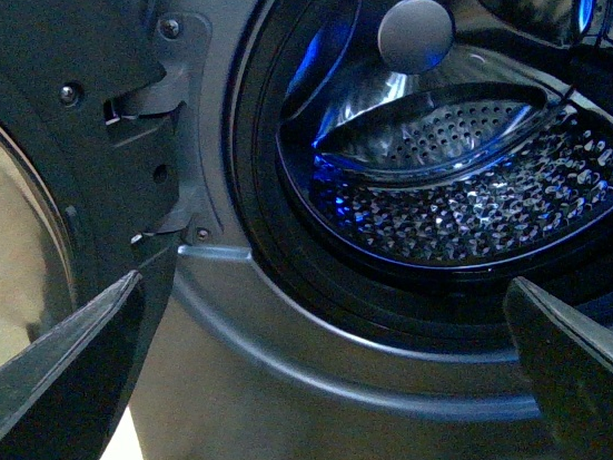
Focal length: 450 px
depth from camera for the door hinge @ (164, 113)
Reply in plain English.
Maybe 24.0 centimeters.
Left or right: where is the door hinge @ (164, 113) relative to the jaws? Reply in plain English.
Left, judging by the image.
